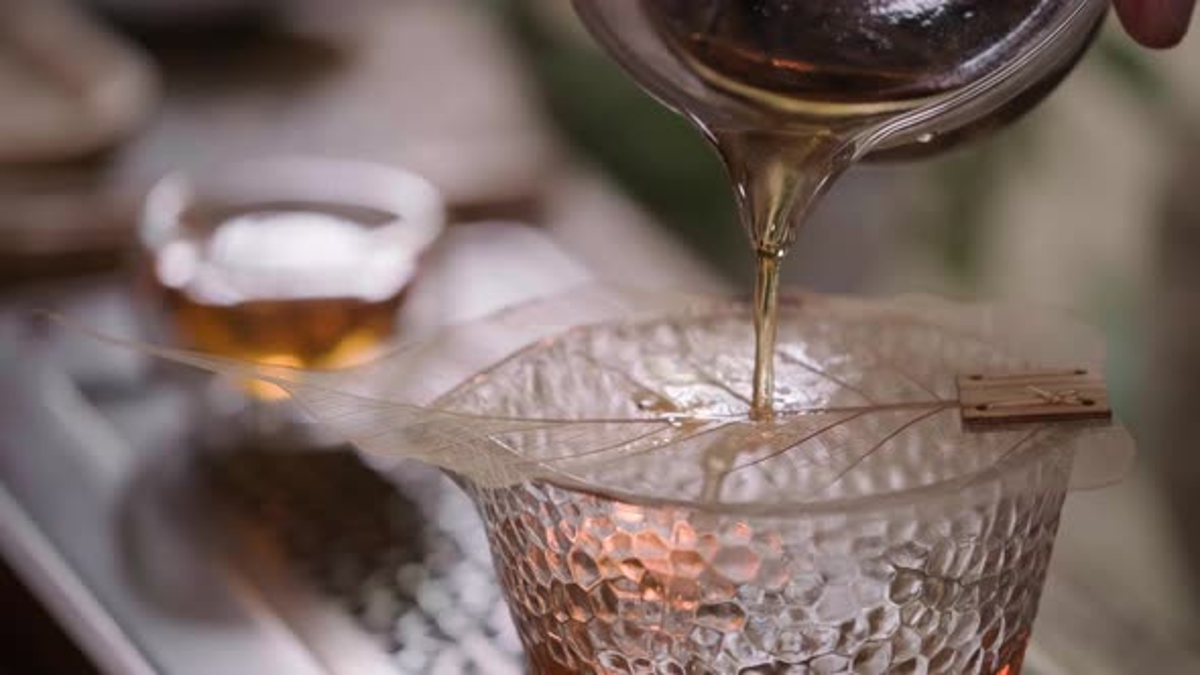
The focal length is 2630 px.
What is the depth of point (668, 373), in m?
0.397
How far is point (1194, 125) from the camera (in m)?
0.765
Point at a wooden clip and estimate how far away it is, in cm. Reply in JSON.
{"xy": [1032, 397], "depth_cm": 35.3}
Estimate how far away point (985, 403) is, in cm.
35.6
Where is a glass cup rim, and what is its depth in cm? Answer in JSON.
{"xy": [297, 183], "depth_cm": 56.1}
